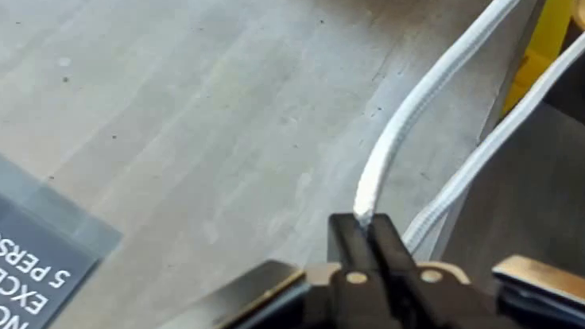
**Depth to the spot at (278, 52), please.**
Roughly 754 millimetres.

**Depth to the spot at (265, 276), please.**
Roughly 125 millimetres.

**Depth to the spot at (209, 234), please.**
Roughly 585 millimetres.

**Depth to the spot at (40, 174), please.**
Roughly 569 millimetres.

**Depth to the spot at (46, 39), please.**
Roughly 665 millimetres.

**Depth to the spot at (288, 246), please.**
Roughly 604 millimetres.

